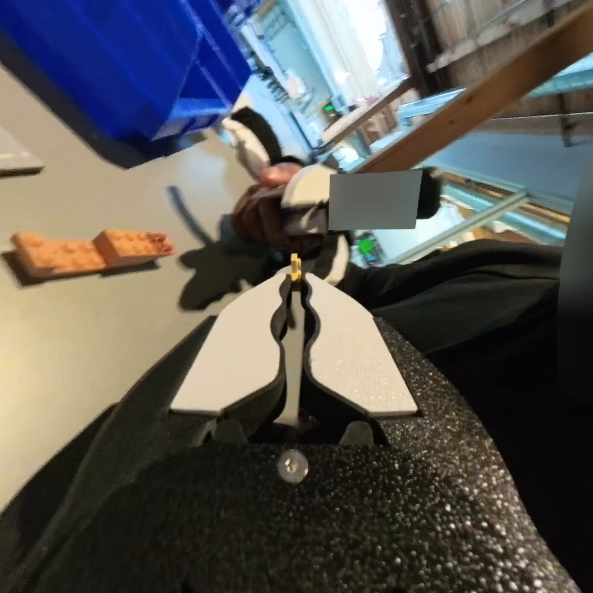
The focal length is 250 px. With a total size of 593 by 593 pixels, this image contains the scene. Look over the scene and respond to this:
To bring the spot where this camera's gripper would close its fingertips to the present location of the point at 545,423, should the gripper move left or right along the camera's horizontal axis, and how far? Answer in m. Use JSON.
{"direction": "right", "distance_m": 0.173}

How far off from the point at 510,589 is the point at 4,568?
12.6 cm

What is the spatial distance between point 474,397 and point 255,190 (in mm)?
274

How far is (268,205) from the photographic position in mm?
235

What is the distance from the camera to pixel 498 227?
3.69 metres

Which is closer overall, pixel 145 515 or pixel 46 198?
pixel 145 515

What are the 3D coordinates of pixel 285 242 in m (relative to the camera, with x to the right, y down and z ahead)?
(-0.012, -0.056, 0.255)

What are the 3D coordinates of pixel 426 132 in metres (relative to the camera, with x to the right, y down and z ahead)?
(0.726, -0.918, 1.391)

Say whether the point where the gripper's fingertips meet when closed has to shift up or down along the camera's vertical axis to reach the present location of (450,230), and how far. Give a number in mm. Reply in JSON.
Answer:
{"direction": "up", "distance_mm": 746}

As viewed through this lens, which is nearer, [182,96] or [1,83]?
[1,83]

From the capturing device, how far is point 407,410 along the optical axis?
0.06m

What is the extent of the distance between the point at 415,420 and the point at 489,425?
18.3cm

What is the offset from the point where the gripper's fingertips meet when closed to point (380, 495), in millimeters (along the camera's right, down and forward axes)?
(16, 47, -98)

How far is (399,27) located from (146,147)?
6.39 metres

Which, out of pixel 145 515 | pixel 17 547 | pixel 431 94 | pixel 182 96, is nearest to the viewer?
pixel 145 515

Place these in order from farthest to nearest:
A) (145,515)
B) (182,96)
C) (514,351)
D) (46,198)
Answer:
(182,96)
(514,351)
(46,198)
(145,515)

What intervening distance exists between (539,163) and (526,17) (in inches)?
56.51

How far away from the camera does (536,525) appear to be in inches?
5.63

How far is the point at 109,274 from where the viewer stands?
139 millimetres

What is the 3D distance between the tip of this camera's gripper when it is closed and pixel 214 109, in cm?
24.5

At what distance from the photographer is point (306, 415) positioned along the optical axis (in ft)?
0.79

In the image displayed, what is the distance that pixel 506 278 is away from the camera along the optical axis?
0.29 metres

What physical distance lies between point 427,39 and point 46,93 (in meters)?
6.33

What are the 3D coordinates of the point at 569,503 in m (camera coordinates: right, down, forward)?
(0.157, 0.119, 0.143)

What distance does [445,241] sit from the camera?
2.86m

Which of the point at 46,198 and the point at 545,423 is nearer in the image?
the point at 46,198

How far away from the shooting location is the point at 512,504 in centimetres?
4.7
